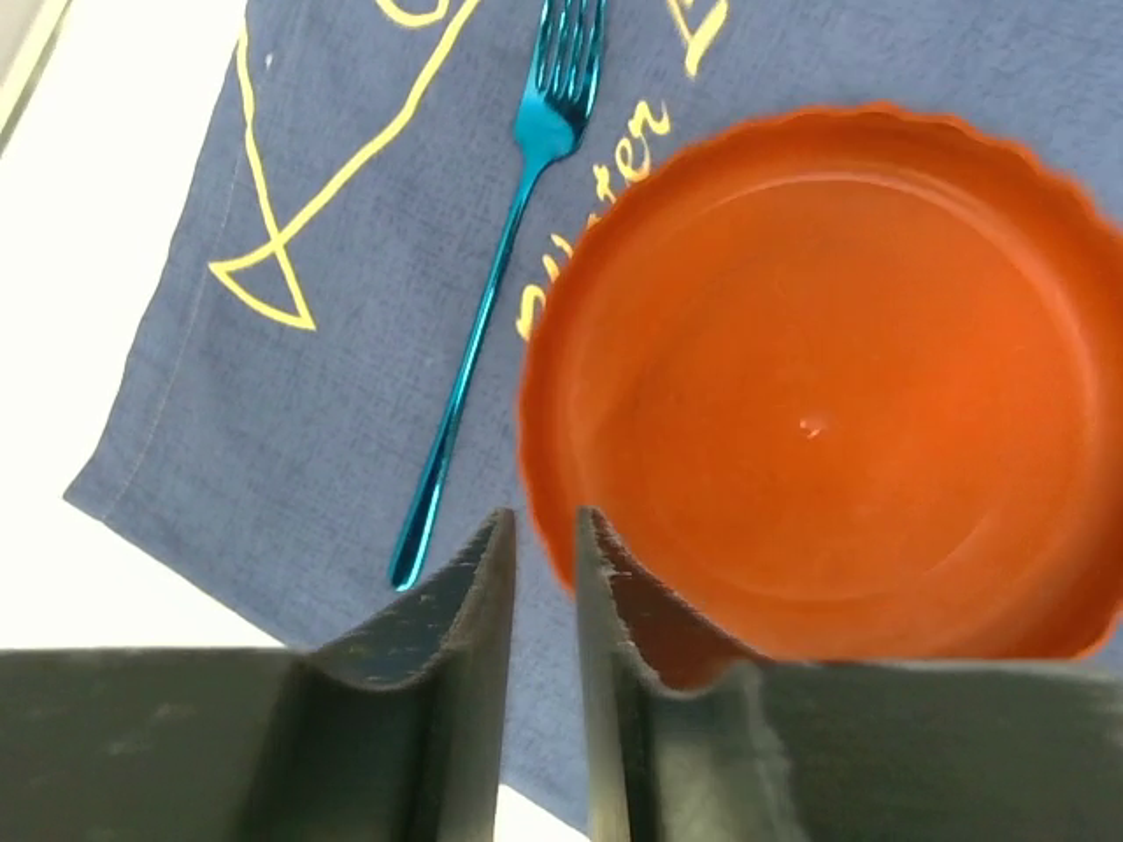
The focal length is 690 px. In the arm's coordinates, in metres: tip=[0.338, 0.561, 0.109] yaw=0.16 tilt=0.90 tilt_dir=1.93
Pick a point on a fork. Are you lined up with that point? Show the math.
Fork: pixel (553, 123)
Spot straight below the gripper: (605, 488)
Offset right in the image ≈ -0.016 m
Offset up in the image ≈ 0.118 m
Image right, in the arm's axes = (cos(yaw), sin(yaw)) = (cos(0.16), sin(0.16)) = (0.987, 0.159)
Image up, in the arm's axes = (-sin(yaw), cos(yaw)) = (-0.159, 0.987)
Move = offset right * image right + offset up * image up = -0.016 * (0.987, 0.159) + 0.118 * (-0.159, 0.987) = (-0.035, 0.114) m
Target = tip + move = (0.338, 0.561) + (-0.035, 0.114) = (0.303, 0.675) m
Distance to move = sqrt((-0.035)^2 + 0.114^2) = 0.119 m
Lined up (within 0.02 m)? 0.119 >= 0.02, so no
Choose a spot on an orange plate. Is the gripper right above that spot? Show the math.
Orange plate: pixel (825, 404)
Spot straight below the gripper: (605, 488)
Offset right in the image ≈ 0.067 m
Offset up in the image ≈ 0.028 m
Image right, in the arm's axes = (cos(yaw), sin(yaw)) = (cos(0.16), sin(0.16)) = (0.987, 0.159)
Image up, in the arm's axes = (-sin(yaw), cos(yaw)) = (-0.159, 0.987)
Move = offset right * image right + offset up * image up = 0.067 * (0.987, 0.159) + 0.028 * (-0.159, 0.987) = (0.062, 0.038) m
Target = tip + move = (0.338, 0.561) + (0.062, 0.038) = (0.400, 0.599) m
Distance to move = sqrt(0.062^2 + 0.038^2) = 0.073 m
Lined up (within 0.02 m)? 0.073 >= 0.02, so no
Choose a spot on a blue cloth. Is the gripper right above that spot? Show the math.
Blue cloth: pixel (193, 439)
Spot straight below the gripper: (605, 488)
Offset right in the image ≈ -0.159 m
Offset up in the image ≈ 0.014 m
Image right, in the arm's axes = (cos(yaw), sin(yaw)) = (cos(0.16), sin(0.16)) = (0.987, 0.159)
Image up, in the arm's axes = (-sin(yaw), cos(yaw)) = (-0.159, 0.987)
Move = offset right * image right + offset up * image up = -0.159 * (0.987, 0.159) + 0.014 * (-0.159, 0.987) = (-0.159, -0.011) m
Target = tip + move = (0.338, 0.561) + (-0.159, -0.011) = (0.179, 0.550) m
Distance to move = sqrt((-0.159)^2 + (-0.011)^2) = 0.159 m
Lined up (within 0.02 m)? 0.159 >= 0.02, so no
